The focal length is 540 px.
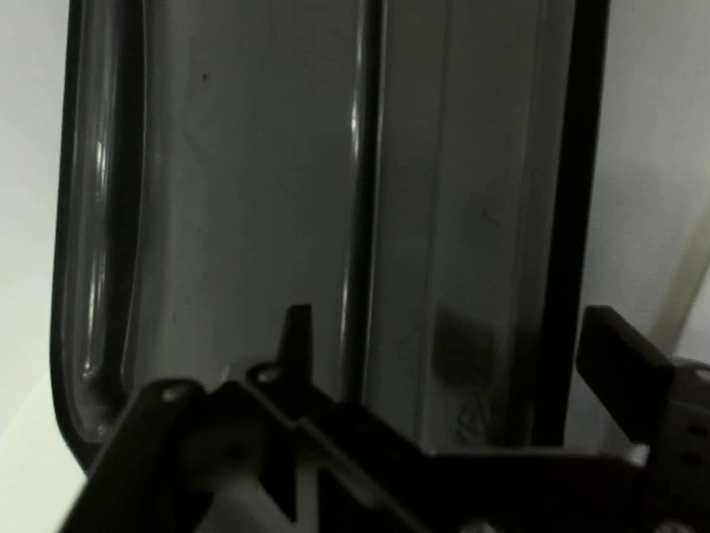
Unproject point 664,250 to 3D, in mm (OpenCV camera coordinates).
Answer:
(132, -7, 236)

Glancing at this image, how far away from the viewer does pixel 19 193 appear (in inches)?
21.03

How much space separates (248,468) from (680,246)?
204 millimetres

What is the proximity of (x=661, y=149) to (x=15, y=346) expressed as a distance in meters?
0.59

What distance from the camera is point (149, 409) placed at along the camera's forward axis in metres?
0.10

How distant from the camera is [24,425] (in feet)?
1.85

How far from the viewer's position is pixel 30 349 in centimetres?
55.4

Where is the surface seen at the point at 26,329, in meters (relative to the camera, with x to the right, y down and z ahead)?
(-0.338, 0.065, 0.551)

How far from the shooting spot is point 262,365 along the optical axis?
119 mm

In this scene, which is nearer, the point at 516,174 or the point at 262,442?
the point at 262,442

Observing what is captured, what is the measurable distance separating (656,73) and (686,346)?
0.15 m

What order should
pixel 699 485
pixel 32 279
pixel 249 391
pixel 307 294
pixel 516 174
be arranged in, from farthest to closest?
pixel 32 279 → pixel 307 294 → pixel 516 174 → pixel 249 391 → pixel 699 485

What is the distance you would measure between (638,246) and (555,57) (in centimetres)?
13.6

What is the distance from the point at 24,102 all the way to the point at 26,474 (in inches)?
14.85

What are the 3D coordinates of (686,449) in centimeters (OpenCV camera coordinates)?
(5.3, 3.0, 8.9)

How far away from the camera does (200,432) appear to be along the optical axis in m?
0.11

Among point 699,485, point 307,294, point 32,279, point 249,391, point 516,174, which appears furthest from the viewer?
point 32,279

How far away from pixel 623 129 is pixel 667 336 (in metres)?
0.11

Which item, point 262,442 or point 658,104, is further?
point 658,104

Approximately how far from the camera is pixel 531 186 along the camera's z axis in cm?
14.4

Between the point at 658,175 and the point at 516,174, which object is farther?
the point at 658,175

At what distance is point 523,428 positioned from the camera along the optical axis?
0.15 meters

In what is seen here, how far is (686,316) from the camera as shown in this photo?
0.22m
